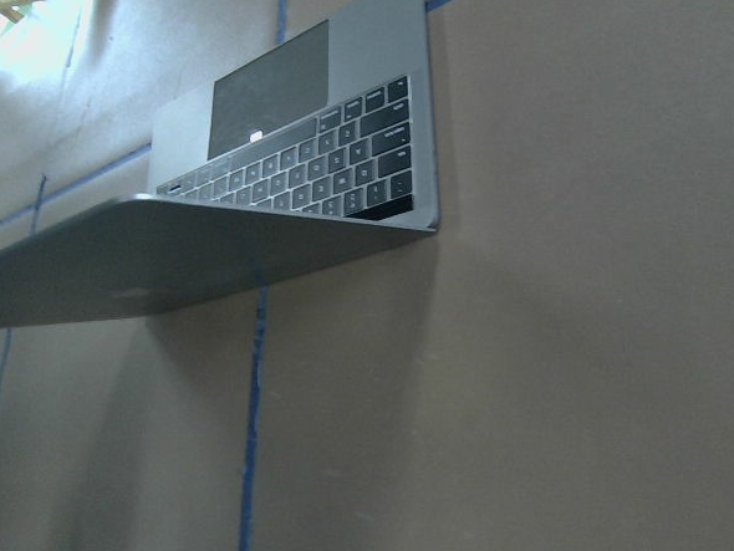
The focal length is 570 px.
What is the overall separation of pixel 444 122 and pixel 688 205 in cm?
15.9

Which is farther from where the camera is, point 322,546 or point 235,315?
point 235,315

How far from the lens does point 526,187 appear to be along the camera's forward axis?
1.068 feet

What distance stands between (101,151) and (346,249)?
1.458 feet

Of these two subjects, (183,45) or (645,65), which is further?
(183,45)

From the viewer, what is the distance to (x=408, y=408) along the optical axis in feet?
1.081

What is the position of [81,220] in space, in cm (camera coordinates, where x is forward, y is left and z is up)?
(18.3, 9.0, 1.7)

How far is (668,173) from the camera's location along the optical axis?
11.10 inches

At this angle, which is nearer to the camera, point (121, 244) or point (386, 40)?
point (121, 244)

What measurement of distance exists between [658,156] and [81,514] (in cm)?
50.1

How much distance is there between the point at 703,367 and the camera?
25.0 centimetres

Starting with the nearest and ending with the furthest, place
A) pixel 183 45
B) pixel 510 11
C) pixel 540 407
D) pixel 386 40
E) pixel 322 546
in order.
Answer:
pixel 540 407, pixel 322 546, pixel 510 11, pixel 386 40, pixel 183 45

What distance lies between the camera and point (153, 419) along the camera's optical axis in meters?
0.461

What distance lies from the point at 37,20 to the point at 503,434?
98.9cm

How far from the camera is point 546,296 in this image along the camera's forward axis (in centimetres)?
30.0

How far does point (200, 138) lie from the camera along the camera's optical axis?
1.731ft

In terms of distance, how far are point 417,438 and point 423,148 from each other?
178 mm

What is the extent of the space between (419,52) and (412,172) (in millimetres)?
92

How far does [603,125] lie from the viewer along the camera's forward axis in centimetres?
30.9

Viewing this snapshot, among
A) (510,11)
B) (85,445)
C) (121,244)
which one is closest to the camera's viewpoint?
(121,244)

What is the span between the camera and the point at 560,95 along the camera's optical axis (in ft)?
1.083

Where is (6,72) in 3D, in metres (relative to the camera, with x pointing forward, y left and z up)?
(0.932, 0.582, 0.328)

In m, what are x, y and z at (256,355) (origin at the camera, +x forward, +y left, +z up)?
(0.414, 0.079, -0.057)
